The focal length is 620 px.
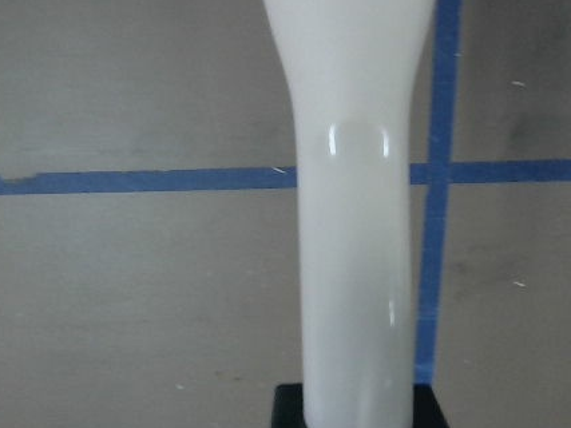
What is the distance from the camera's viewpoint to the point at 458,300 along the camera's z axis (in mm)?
291

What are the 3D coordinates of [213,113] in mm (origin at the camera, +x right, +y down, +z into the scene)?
(-30, -42, 257)

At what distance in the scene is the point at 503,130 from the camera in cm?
25.4

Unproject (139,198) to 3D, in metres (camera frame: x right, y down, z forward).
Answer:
(-0.064, -0.007, 0.275)

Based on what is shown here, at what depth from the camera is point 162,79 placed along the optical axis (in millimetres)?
252

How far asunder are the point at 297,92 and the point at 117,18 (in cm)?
14.4

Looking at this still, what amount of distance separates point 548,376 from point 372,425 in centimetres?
21.7

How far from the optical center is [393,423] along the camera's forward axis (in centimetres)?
12.9

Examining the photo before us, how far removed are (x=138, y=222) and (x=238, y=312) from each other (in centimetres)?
6.4

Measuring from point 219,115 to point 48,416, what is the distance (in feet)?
0.63

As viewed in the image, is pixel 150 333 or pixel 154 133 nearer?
pixel 154 133

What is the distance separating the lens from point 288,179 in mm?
268

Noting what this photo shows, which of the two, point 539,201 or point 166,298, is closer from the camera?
point 539,201

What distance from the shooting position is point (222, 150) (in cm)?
26.4

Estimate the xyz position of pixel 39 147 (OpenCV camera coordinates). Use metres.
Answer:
(-0.105, -0.028, 0.267)

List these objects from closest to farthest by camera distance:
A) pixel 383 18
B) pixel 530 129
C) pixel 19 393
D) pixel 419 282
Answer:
pixel 383 18, pixel 530 129, pixel 419 282, pixel 19 393

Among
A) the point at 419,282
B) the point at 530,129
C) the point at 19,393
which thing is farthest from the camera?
the point at 19,393

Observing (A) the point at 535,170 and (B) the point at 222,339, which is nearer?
(A) the point at 535,170

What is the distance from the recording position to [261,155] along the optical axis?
26.4 cm

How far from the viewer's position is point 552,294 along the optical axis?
0.29 meters

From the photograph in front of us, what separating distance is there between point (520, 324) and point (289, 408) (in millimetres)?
187

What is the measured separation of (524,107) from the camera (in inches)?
9.82

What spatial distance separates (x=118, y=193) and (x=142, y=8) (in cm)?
8.0
